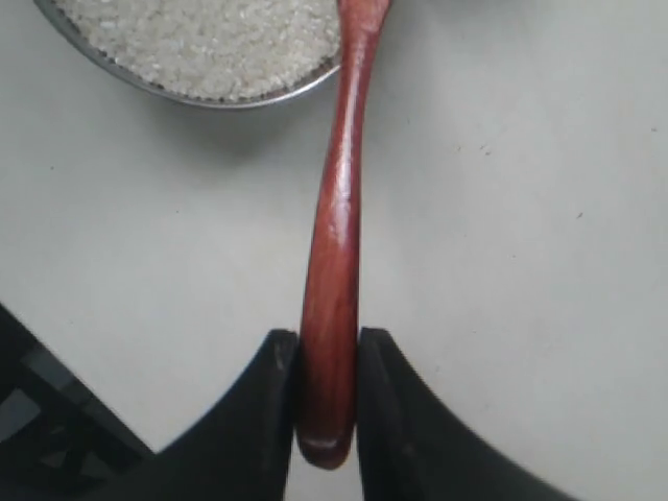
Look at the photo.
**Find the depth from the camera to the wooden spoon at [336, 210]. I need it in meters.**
around 0.112 meters

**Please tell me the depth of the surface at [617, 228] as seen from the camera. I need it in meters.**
around 0.322 meters

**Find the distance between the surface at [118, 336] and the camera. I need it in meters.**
around 0.263 meters

